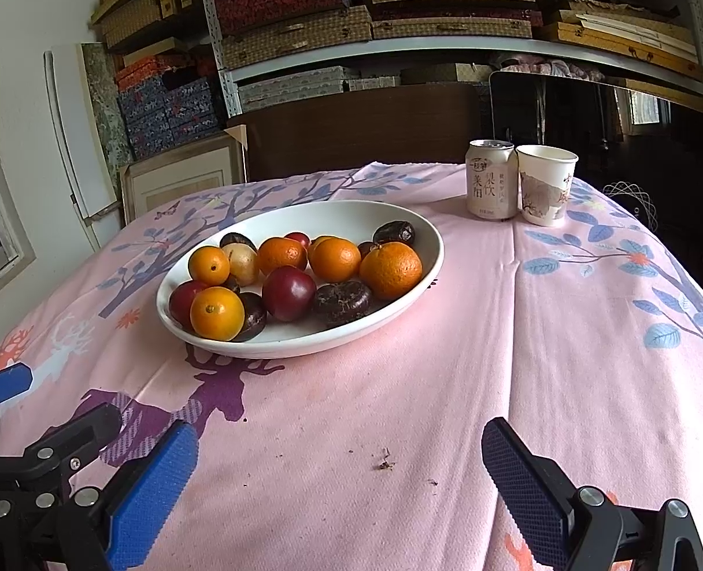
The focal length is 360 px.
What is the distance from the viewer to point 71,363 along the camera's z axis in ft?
0.90

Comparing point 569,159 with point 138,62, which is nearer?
point 569,159

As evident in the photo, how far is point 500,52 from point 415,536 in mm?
1362

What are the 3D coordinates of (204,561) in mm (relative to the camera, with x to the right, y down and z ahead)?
(-71, 132, 123)

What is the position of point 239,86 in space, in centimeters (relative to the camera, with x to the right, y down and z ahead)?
(-41.4, -76.6, 115.6)

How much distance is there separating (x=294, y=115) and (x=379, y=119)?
29.7 centimetres

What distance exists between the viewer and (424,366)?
0.22 meters

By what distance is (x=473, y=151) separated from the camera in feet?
1.22

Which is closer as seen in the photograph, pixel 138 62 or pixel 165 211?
pixel 165 211

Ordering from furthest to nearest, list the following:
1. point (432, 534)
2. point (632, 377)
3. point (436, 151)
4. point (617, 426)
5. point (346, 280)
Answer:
1. point (436, 151)
2. point (346, 280)
3. point (632, 377)
4. point (617, 426)
5. point (432, 534)

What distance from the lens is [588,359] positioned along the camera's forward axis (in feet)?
0.63

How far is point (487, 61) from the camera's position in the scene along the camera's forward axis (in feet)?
3.44

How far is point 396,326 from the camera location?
25.8cm

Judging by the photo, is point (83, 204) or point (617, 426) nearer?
point (617, 426)

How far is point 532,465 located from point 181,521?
172 millimetres

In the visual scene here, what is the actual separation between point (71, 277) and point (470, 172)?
599 mm

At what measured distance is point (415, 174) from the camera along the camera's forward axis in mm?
559

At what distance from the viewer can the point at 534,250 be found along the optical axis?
318 mm

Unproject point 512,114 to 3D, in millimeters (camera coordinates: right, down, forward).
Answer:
(484, -529, 912)

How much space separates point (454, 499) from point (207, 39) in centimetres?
202.7

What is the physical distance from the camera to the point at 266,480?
0.538 feet

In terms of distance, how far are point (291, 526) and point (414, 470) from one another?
0.07 metres

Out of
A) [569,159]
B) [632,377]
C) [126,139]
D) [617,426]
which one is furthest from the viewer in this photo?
[126,139]
